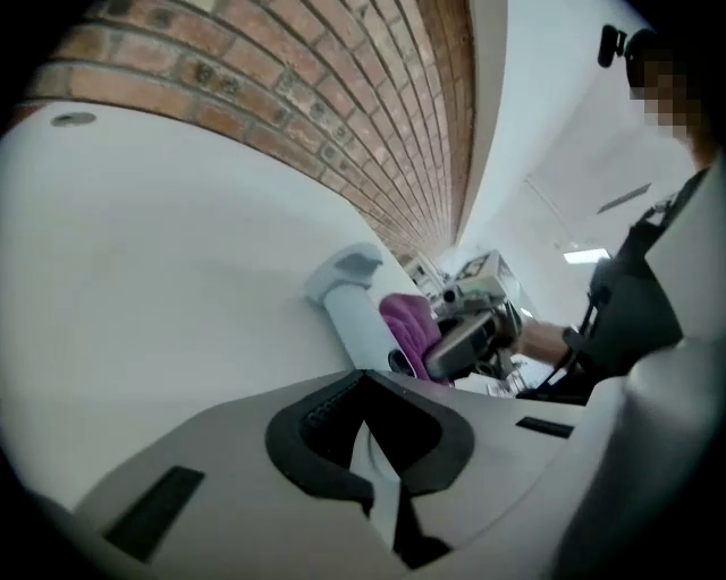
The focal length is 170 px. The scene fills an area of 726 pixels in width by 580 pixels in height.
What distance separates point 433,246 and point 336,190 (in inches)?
91.80

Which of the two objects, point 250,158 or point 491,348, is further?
point 250,158

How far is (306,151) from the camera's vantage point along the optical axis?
36.6 cm

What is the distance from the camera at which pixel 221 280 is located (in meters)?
0.122

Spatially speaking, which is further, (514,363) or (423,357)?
(514,363)

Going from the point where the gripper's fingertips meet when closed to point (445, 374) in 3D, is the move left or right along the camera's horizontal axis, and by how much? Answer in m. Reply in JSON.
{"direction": "right", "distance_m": 0.069}

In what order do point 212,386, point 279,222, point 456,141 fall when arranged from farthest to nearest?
point 456,141, point 279,222, point 212,386

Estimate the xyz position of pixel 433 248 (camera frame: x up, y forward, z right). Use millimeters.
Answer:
(658, 2666, 1214)

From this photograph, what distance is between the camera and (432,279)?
1749 mm

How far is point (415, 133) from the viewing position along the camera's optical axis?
0.489 meters

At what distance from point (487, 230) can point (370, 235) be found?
3.771 meters

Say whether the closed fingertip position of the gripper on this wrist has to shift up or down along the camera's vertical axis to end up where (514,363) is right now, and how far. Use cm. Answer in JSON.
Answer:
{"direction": "down", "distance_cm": 4.8}

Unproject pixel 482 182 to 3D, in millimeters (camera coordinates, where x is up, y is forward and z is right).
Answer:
(709, 901, 820)

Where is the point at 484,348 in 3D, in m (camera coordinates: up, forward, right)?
(-0.061, 0.147, 0.127)

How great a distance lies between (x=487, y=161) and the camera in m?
0.665

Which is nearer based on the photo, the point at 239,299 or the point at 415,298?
the point at 239,299

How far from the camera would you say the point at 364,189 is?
24.73 inches

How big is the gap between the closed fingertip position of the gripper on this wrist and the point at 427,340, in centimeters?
7.2

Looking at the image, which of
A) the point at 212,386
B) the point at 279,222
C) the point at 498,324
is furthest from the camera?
the point at 279,222

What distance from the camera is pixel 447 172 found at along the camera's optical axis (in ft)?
2.805

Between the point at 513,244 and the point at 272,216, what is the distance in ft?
13.398

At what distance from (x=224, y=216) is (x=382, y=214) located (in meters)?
0.835

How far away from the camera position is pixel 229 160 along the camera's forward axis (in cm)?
20.6

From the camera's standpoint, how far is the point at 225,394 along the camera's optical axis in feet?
0.272

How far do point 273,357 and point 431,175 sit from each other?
105.1 centimetres

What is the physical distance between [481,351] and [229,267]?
253 mm

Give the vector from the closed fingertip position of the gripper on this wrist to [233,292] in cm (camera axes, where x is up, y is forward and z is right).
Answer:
(5.0, 1.5, -11.4)
